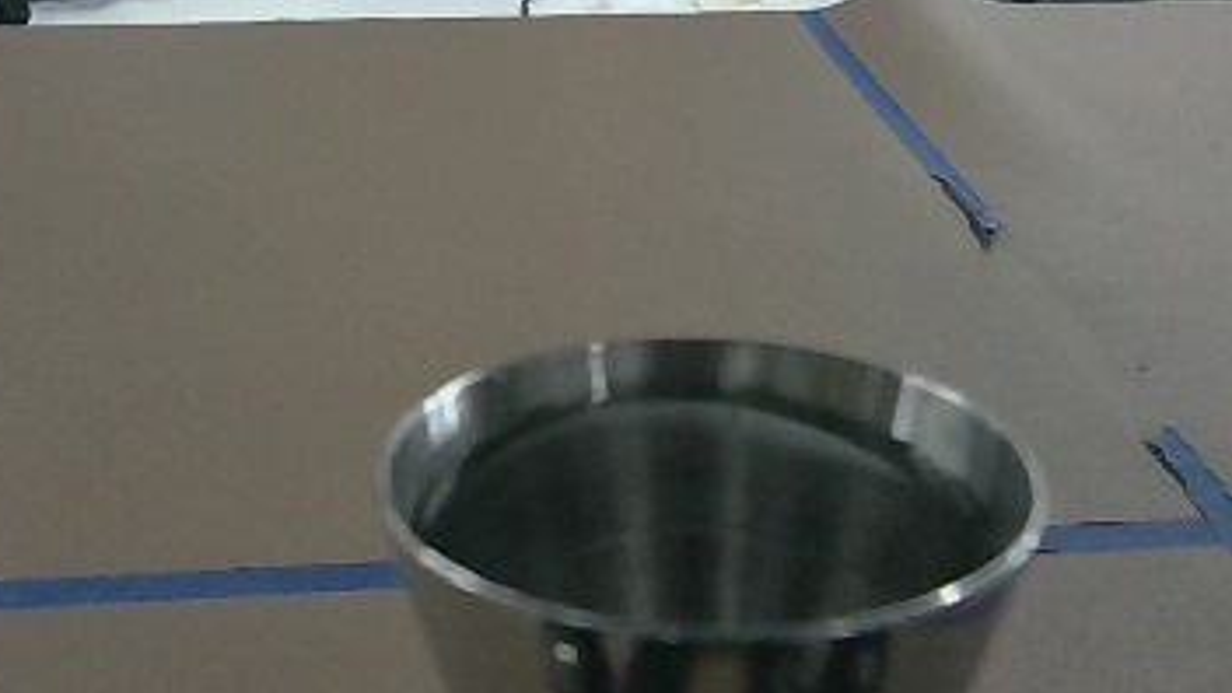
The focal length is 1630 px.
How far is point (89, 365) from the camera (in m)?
0.421
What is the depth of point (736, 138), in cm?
57.4
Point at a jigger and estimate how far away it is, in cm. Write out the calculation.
Pixel: (747, 673)
Endpoints: (442, 672), (974, 672)
Size in the image = 974 - 442 = 532 px
Physical size ~ 5.0 cm
Distance from the camera = focal length * physical size / size in the image = 1630 * 5.0 / 532 = 15.3 cm
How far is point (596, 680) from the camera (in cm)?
14.4
